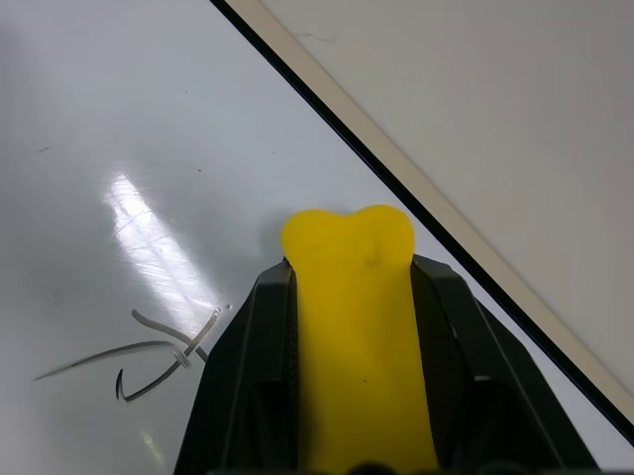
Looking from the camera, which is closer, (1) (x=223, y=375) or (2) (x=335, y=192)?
(1) (x=223, y=375)

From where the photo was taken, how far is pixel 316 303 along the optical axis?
9.1 cm

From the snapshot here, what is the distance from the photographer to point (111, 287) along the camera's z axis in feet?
0.355

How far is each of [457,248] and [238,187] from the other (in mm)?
70

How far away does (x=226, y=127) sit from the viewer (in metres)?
0.123

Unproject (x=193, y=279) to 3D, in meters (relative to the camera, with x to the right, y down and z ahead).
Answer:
(-0.034, 0.012, 0.112)

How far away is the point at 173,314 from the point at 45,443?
0.138 ft

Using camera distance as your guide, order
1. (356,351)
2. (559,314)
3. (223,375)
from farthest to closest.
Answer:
(559,314) → (356,351) → (223,375)

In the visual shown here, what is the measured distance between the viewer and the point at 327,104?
12.9 cm

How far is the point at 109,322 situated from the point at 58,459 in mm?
34

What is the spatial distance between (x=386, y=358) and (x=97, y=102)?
0.376 feet

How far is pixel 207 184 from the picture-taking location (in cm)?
11.9

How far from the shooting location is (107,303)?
0.351 feet

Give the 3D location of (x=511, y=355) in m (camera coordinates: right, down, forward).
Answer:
(0.034, 0.020, 0.066)

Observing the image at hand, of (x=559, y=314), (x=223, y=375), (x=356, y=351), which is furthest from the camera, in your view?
(x=559, y=314)

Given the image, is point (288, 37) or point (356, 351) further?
point (288, 37)

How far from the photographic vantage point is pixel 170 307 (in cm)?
10.9

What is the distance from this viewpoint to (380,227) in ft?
0.325

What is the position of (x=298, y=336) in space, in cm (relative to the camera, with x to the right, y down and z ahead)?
(-0.3, 2.2, 8.7)

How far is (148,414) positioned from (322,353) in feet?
0.166

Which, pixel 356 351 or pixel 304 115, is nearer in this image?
pixel 356 351

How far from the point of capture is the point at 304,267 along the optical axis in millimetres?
94
